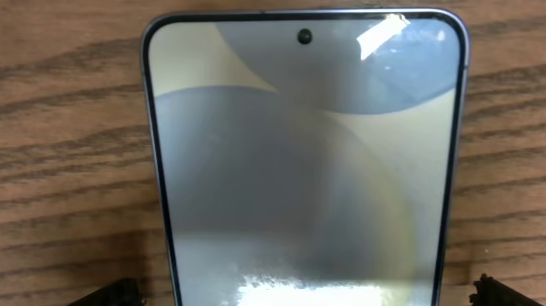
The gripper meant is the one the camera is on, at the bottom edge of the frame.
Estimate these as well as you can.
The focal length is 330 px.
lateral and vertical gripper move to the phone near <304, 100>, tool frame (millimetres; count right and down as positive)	(2, -54)
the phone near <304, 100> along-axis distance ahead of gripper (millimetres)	13
